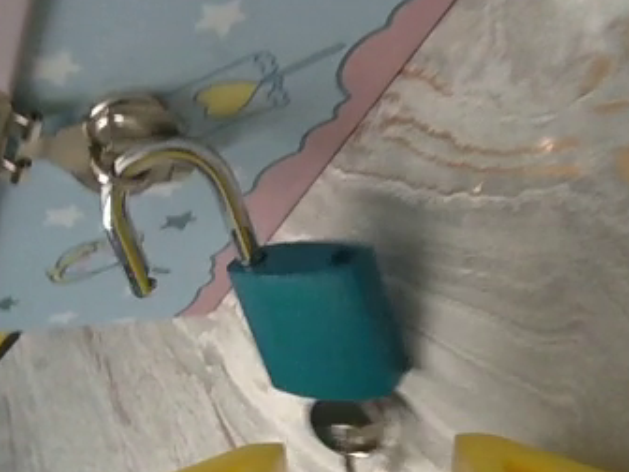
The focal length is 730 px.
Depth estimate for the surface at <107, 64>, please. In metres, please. 0.100 m
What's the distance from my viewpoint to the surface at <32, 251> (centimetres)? 13.9 cm
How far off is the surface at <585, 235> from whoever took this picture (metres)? 0.089 m
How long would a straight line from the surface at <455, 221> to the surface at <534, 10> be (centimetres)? 3.3 cm
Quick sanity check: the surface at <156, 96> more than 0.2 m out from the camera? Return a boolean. False
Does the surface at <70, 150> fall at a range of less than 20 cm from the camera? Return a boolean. True
